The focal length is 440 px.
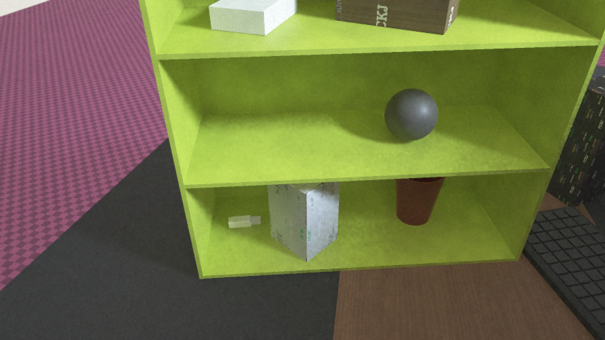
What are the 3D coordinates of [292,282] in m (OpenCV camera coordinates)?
(-0.013, 0.150, 0.583)

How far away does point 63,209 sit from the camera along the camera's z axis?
1.990 meters

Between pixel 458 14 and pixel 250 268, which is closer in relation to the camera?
pixel 458 14

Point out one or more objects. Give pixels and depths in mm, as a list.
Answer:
- plug [244,221]: 654 mm
- box [304,216]: 556 mm
- ball [410,114]: 525 mm

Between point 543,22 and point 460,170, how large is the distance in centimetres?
18.3

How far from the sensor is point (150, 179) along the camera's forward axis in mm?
777

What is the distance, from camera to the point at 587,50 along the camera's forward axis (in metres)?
0.445

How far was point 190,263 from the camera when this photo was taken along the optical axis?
2.008 feet

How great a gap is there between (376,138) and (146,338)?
0.376 m

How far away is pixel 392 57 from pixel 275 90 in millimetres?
168

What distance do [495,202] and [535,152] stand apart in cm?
12.9

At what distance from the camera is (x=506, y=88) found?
60.6 cm

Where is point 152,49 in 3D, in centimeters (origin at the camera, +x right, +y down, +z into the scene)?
(-13.9, -11.2, 40.4)

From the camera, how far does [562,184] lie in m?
0.701

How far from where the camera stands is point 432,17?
0.438m

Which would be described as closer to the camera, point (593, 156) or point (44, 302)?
point (44, 302)

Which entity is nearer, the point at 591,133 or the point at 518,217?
the point at 518,217

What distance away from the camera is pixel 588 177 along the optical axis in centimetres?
66.6
